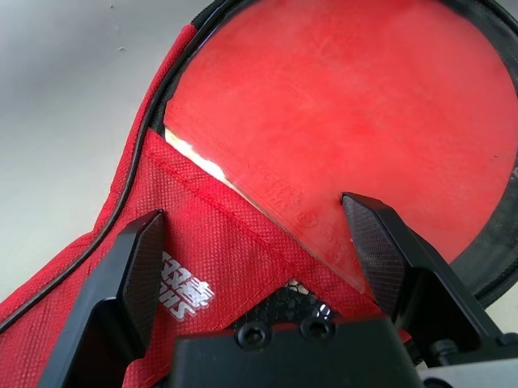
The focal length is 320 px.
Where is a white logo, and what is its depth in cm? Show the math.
Position in the image: (184, 294)
Edges: (165, 306), (190, 272)
Size in pixels = sqrt((190 - 165)^2 + (306 - 272)^2) = 42 px
Real size: about 1.7 cm
Depth = focal length * real size / size in pixels = 320 * 1.7 / 42 = 13.0 cm
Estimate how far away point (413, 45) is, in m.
0.17
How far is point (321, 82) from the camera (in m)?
0.17
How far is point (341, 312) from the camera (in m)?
0.14
